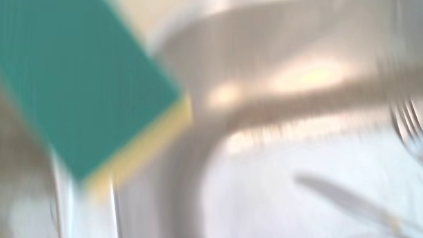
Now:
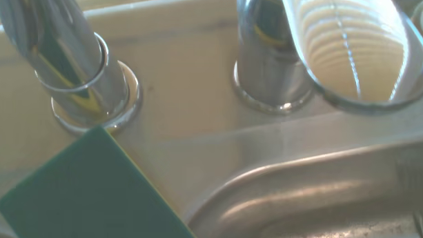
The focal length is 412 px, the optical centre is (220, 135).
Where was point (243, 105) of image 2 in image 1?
out of view
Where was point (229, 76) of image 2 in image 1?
out of view
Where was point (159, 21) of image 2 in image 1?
out of view
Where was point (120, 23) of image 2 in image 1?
out of view
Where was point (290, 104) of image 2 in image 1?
out of view
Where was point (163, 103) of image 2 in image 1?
out of view
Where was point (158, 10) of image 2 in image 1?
out of view
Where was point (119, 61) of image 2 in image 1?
out of view
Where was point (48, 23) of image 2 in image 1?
out of view
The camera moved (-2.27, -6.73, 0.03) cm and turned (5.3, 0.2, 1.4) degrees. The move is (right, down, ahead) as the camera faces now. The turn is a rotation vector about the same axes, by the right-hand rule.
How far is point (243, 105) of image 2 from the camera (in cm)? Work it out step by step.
Same point in image 1: out of view, so can't triangulate
Depth by eye: about 23.3 cm
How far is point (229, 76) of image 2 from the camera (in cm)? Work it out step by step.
Same point in image 1: out of view, so can't triangulate
Depth by eye: about 23.9 cm
